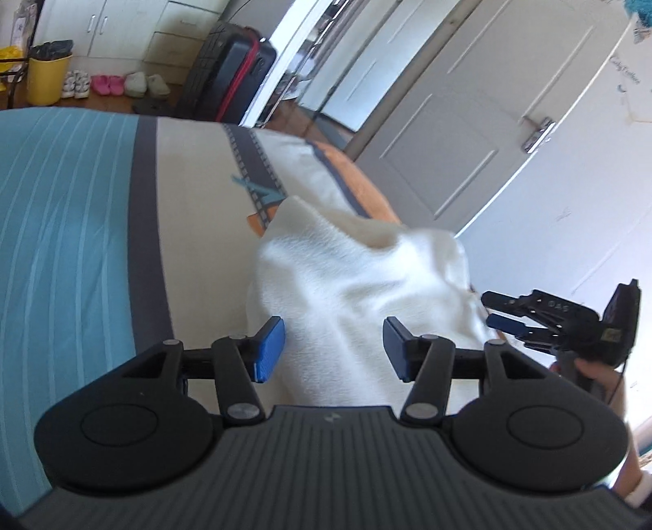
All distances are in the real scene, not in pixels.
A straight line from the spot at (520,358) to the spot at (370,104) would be 2852 mm long.
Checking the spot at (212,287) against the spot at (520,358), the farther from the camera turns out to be the spot at (212,287).
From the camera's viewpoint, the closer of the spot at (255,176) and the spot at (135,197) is the spot at (135,197).
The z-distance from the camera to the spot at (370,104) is 2537 mm.
